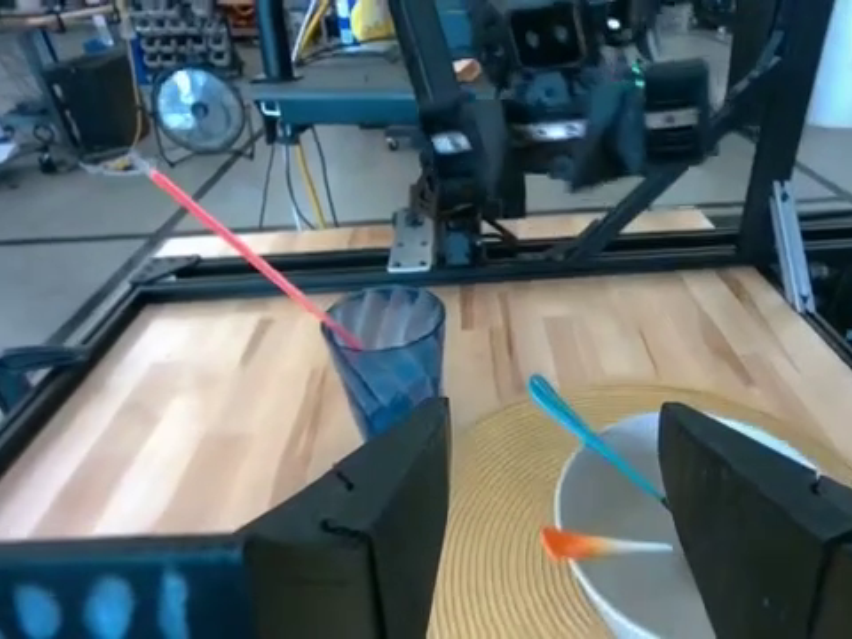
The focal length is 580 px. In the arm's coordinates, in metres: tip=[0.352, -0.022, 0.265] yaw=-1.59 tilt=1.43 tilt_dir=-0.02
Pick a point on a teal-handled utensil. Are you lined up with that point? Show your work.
Teal-handled utensil: pixel (639, 480)
Spot straight below the gripper: below the picture
Gap right in the picture ≈ 0.075 m
Gap up in the picture ≈ 0.208 m
Picture right, in the arm's axes = (cos(yaw), sin(yaw)) = (cos(-1.59), sin(-1.59)) = (-0.019, -1.000)
Picture up, in the arm's axes = (-sin(yaw), cos(yaw)) = (1.000, -0.019)
Move = gap right × picture right + gap up × picture up = 0.075 × (-0.019, -1.000) + 0.208 × (1.000, -0.019) = (0.207, -0.079) m
Goal = tip + move = (0.352, -0.022) + (0.207, -0.079) = (0.559, -0.101) m
Length of the move = √(0.207² + (-0.079)²) = 0.222 m
Lined up (within 0.02 m)? 0.222 ≥ 0.02, so no
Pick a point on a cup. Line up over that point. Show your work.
Cup: pixel (391, 316)
Spot straight below the gripper: below the picture
Gap right in the picture ≈ -0.105 m
Gap up in the picture ≈ 0.315 m
Picture right, in the arm's axes = (cos(yaw), sin(yaw)) = (cos(-1.59), sin(-1.59)) = (-0.019, -1.000)
Picture up, in the arm's axes = (-sin(yaw), cos(yaw)) = (1.000, -0.019)
Move = gap right × picture right + gap up × picture up = -0.105 × (-0.019, -1.000) + 0.315 × (1.000, -0.019) = (0.317, 0.099) m
Goal = tip + move = (0.352, -0.022) + (0.317, 0.099) = (0.669, 0.077) m
Length of the move = √(0.317² + 0.099²) = 0.332 m
Already lined up (within 0.02 m)? 0.332 ≥ 0.02, so no
